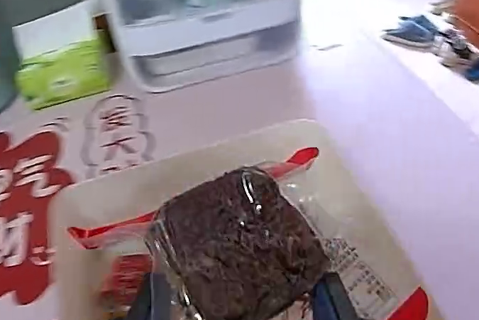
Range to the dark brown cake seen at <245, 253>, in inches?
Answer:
About 4.7 inches.
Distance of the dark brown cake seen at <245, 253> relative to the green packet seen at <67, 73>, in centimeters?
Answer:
Approximately 53.5 centimeters.
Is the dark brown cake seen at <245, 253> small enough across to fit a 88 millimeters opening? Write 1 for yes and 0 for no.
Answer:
1
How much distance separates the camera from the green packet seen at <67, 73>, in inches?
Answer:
Roughly 22.3 inches.
